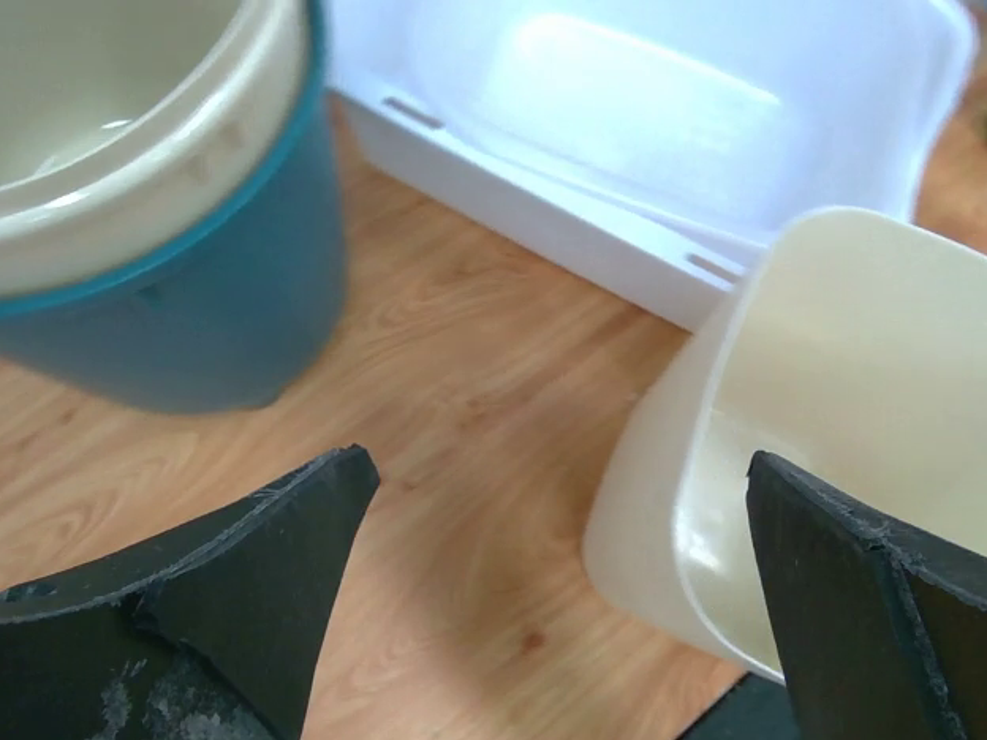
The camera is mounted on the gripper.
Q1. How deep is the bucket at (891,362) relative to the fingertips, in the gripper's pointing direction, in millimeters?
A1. approx. 168 mm

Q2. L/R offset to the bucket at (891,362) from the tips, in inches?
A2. right by 7.4 in

